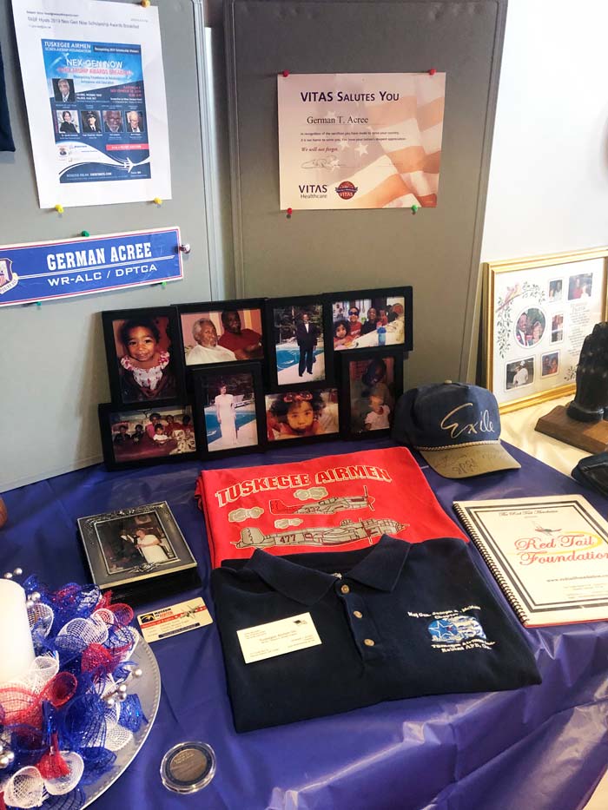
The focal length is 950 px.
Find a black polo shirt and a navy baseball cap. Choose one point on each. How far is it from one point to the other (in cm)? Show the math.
Black polo shirt: at (365, 628), depth ~ 118.2 cm
Navy baseball cap: at (453, 429), depth ~ 154.5 cm
Offset across the image ~ 29.2 cm
Depth offset = 154.5 - 118.2 = 36.3 cm
Distance = sqrt(offset across the image**2 + depth offset**2) = sqrt(29.2**2 + 36.3**2) = 46.6 cm
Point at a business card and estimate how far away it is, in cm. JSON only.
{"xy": [278, 637], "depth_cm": 117.5}
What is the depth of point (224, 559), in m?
1.299
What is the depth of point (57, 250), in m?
1.381
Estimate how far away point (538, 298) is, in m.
1.777
